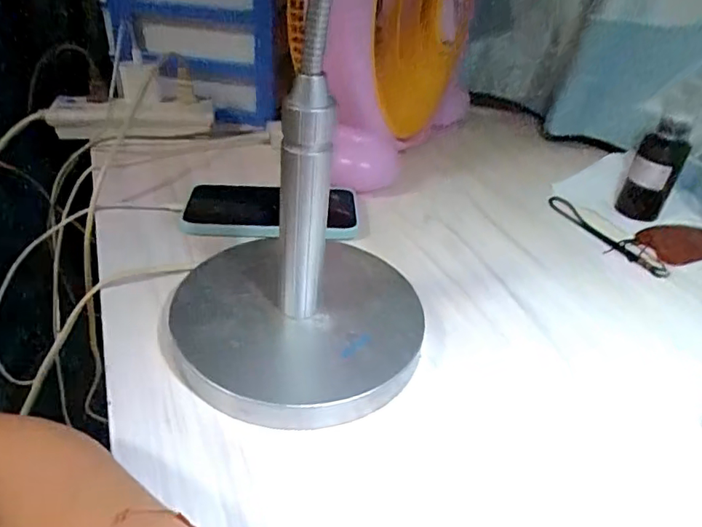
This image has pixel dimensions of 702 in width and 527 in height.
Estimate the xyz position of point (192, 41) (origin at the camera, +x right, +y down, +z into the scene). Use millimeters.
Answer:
(-202, -283, 683)

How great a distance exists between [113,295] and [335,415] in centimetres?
20.3

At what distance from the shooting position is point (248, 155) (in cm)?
66.7

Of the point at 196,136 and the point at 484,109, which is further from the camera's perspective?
the point at 484,109

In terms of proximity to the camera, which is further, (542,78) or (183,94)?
(542,78)

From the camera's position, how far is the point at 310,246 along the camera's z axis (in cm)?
35.4

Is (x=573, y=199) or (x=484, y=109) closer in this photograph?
(x=573, y=199)

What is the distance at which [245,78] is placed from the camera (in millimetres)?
692

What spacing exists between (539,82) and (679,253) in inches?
14.29

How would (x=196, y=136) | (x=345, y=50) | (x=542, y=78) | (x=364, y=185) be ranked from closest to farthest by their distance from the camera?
(x=345, y=50) < (x=364, y=185) < (x=196, y=136) < (x=542, y=78)

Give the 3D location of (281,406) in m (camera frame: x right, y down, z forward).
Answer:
(-0.041, 0.083, 0.314)

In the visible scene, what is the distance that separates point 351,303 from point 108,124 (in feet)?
1.396

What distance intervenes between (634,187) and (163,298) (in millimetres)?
474

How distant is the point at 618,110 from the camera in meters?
0.666

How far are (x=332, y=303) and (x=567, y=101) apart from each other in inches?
18.92

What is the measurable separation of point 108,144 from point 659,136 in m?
0.598

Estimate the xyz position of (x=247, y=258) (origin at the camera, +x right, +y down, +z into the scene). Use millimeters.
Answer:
(-82, -4, 429)

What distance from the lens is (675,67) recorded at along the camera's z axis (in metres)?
0.623

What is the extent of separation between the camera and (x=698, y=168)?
600 mm

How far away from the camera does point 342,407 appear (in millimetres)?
322

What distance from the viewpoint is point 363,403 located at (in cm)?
32.8

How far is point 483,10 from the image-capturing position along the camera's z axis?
0.775 metres

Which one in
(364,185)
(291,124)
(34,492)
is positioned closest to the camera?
(34,492)
